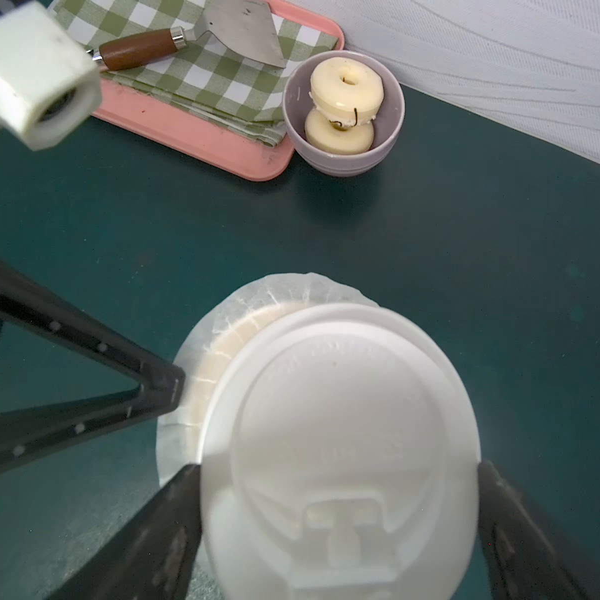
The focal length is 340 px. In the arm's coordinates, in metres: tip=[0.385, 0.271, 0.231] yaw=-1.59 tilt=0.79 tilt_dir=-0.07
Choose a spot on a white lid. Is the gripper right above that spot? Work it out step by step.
White lid: at (336, 441)
Spot straight below the gripper: (328, 486)
Error right in the image ≈ 0.003 m
Error up in the image ≈ 0.011 m
Image right, in the arm's axes = (cos(yaw), sin(yaw)) = (cos(-1.59), sin(-1.59)) = (-0.019, -1.000)
Image up, in the arm's axes = (-sin(yaw), cos(yaw)) = (1.000, -0.019)
Move = error right × image right + error up × image up = 0.003 × (-0.019, -1.000) + 0.011 × (1.000, -0.019) = (0.011, -0.003) m
Target = tip + move = (0.385, 0.271) + (0.011, -0.003) = (0.396, 0.268) m
Distance to move = √(0.011² + (-0.003)²) = 0.011 m
Lined up (within 0.02 m)? 0.011 < 0.02, so yes
